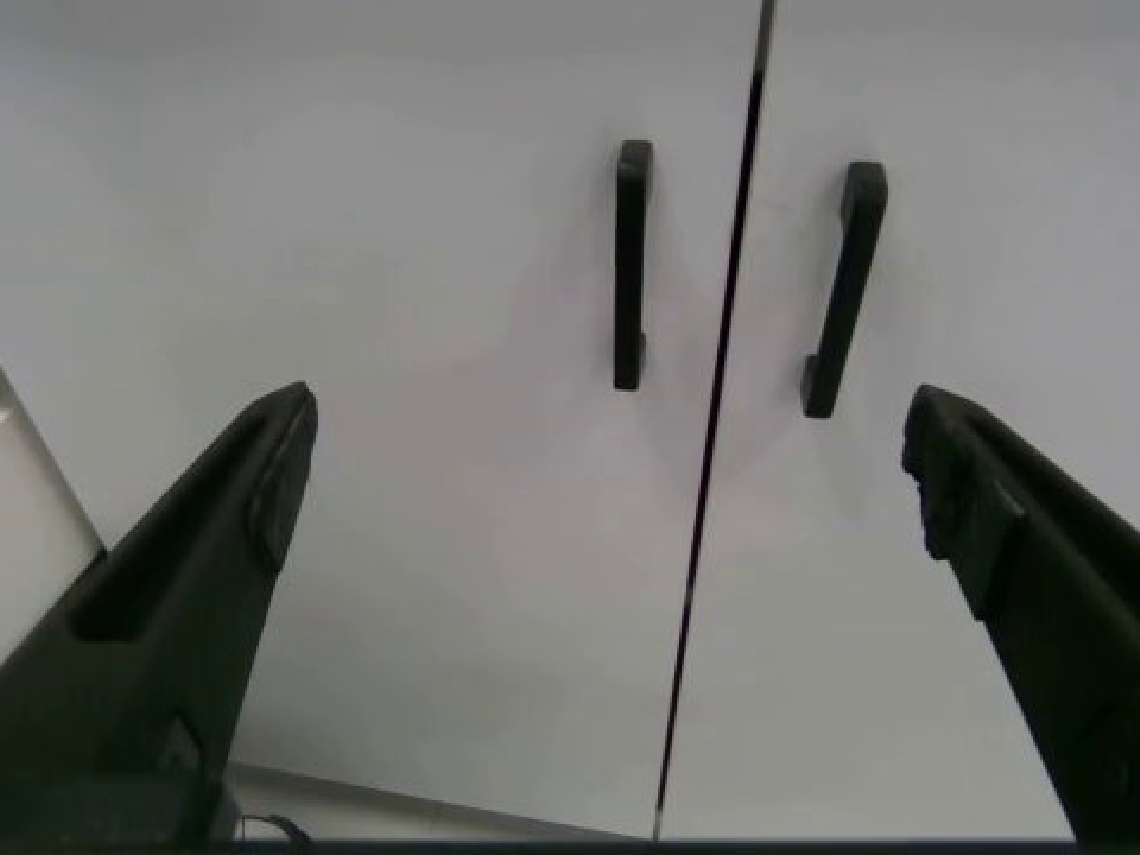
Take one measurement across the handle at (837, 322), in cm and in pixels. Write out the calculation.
Actual size ≈ 10.9 cm
Edge pixels: (817, 416), (872, 163)
Size in pixels = √((872 − 817)² + (416 − 163)²) = 259 px
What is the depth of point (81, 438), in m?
0.46
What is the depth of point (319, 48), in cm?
29.1
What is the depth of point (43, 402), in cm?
44.9
